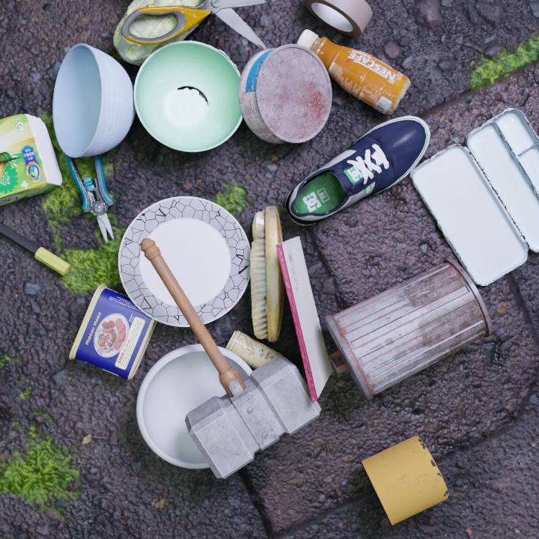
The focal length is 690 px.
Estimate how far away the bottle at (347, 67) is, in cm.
96.9
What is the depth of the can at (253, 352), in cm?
100.3
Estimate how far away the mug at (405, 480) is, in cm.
99.1
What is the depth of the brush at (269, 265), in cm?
98.7
